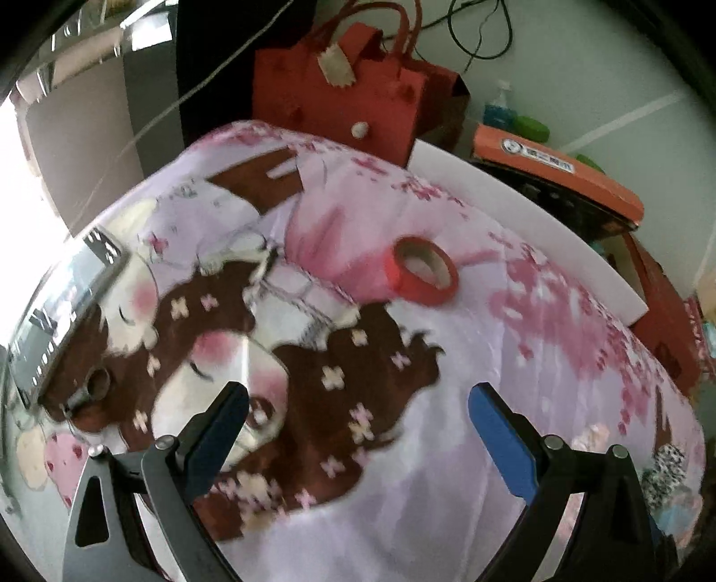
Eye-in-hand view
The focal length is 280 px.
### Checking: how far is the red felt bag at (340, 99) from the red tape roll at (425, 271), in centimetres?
28.7

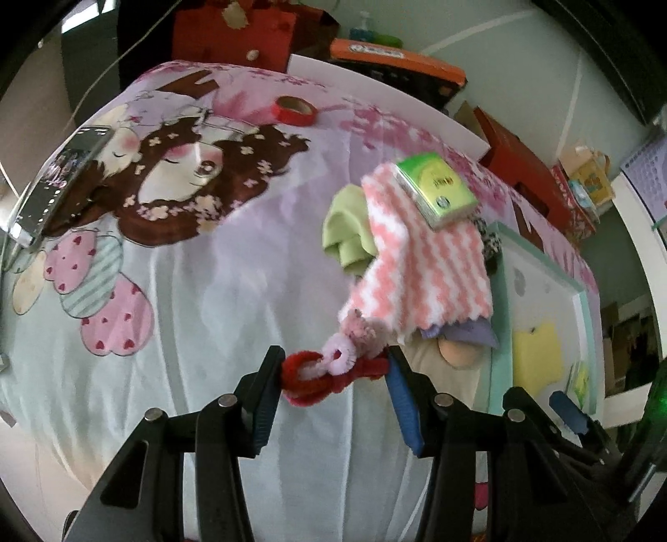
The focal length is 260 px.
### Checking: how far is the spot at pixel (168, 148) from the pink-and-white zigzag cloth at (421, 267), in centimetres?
25.9

